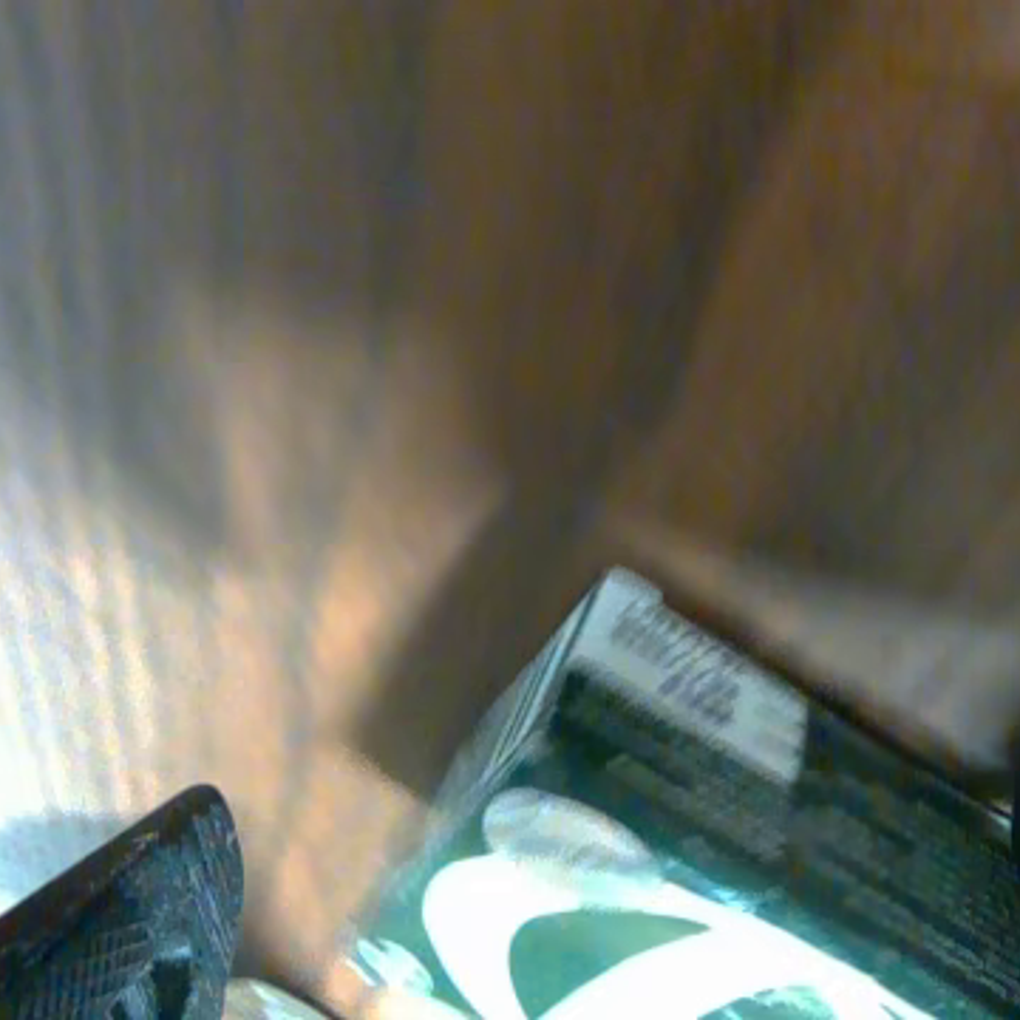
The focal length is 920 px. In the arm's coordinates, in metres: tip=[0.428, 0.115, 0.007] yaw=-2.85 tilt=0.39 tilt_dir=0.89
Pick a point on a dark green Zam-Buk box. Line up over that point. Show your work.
Dark green Zam-Buk box: at (698, 859)
Where the gripper would land: (596, 843)
Offset right in the image ≈ 0.012 m
Offset up in the image ≈ 0.011 m
Image right, in the arm's axes = (cos(yaw), sin(yaw)) = (cos(-2.85), sin(-2.85)) = (-0.958, -0.287)
Image up, in the arm's axes = (-sin(yaw), cos(yaw)) = (0.287, -0.958)
Move = offset right · image right + offset up · image up = 0.012 · (-0.958, -0.287) + 0.011 · (0.287, -0.958) = (-0.008, -0.014) m
Target = tip + move = (0.428, 0.115) + (-0.008, -0.014) = (0.420, 0.101) m
Length of the move = √((-0.008)² + (-0.014)²) = 0.016 m
Lined up before the move (within 0.02 m)? 0.016 < 0.02, so yes
